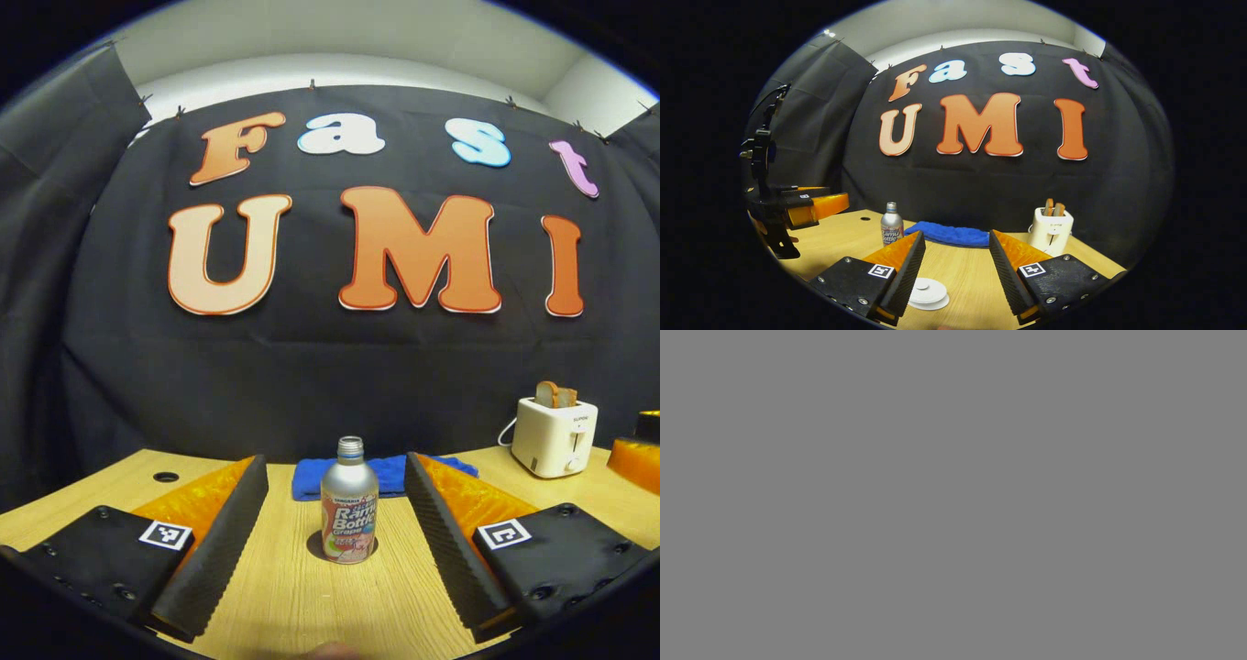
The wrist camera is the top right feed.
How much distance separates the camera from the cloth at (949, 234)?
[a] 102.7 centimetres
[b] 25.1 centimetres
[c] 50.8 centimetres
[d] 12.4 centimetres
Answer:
c
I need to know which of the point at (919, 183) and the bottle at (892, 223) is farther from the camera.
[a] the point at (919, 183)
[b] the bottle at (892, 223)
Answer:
a
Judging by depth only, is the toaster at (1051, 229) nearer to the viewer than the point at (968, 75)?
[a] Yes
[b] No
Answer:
a
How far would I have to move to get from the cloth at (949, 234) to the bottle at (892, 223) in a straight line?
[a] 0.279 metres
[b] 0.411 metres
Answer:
a
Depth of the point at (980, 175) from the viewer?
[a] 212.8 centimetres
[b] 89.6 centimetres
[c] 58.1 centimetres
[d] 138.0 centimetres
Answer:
c
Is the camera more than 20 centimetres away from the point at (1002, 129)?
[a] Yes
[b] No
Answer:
a
